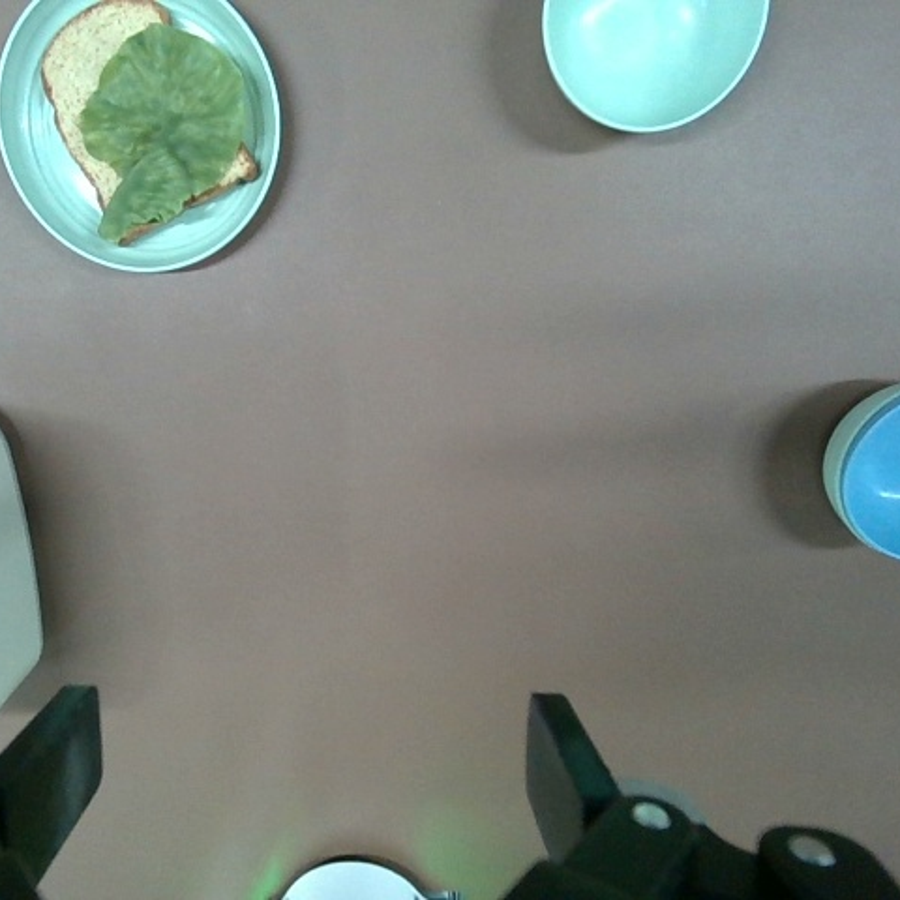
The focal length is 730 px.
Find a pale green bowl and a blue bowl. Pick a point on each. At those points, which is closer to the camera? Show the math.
Pale green bowl: at (640, 64), depth ≈ 48.2 cm
Blue bowl: at (889, 469), depth ≈ 55.2 cm
Depths: 48.2 < 55.2
Closer: pale green bowl
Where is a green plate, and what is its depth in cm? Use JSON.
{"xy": [51, 186], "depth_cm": 52.3}
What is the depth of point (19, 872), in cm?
8.5
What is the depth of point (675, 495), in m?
0.577
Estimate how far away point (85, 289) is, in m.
0.555
